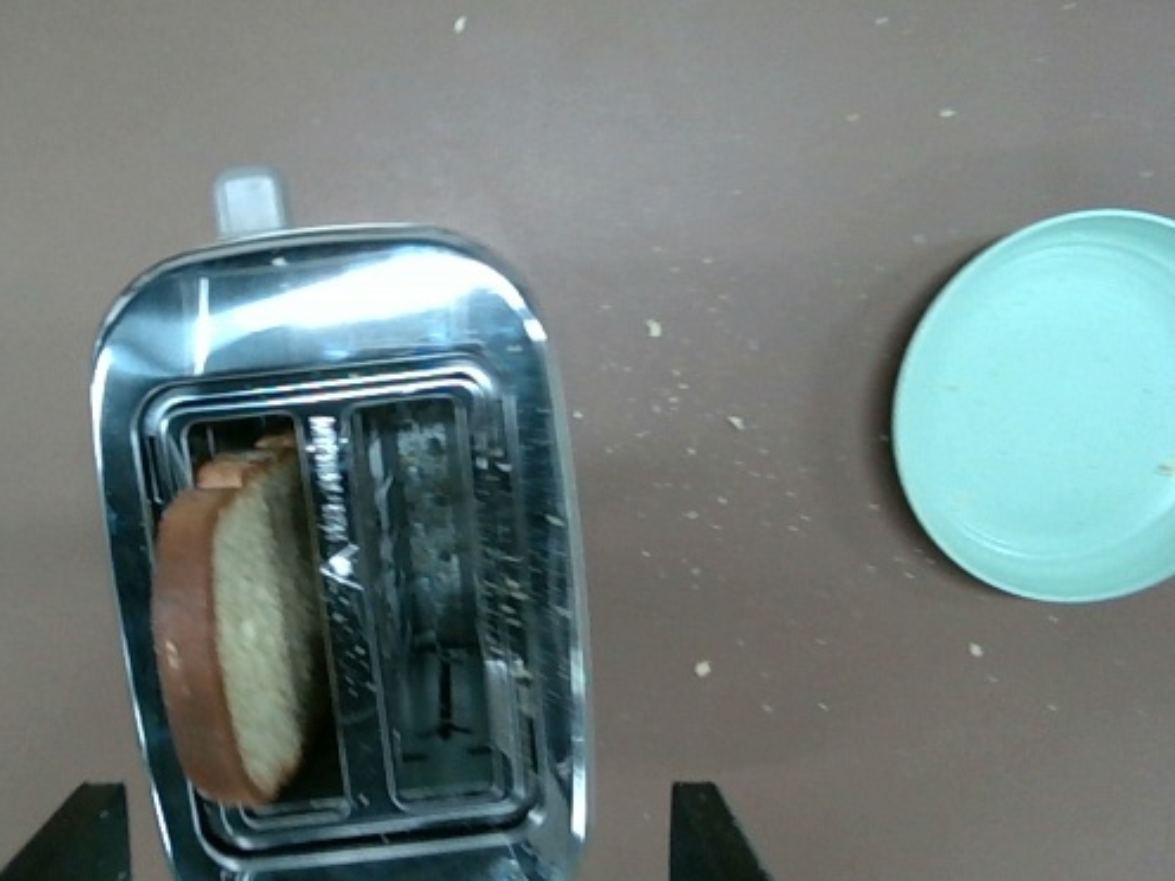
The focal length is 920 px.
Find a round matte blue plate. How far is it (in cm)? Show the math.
Position in the image: (1055, 375)
Edges: (1051, 221), (1051, 597)
Size in pixels = 597 - 221 = 376 px
Physical size ≈ 19.4 cm
Distance from the camera = focal length × physical size / size in pixels = 920 × 19.4 / 376 = 47.5 cm
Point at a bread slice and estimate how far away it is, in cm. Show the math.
Position in the image: (233, 586)
Edges: (218, 456), (256, 804)
Size in pixels = √((256 - 218)² + (804 - 456)²) = 350 px
Physical size ≈ 10.9 cm
Distance from the camera = focal length × physical size / size in pixels = 920 × 10.9 / 350 = 28.7 cm
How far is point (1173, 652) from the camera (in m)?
0.503
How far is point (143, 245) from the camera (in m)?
0.459
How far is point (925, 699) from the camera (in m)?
0.503
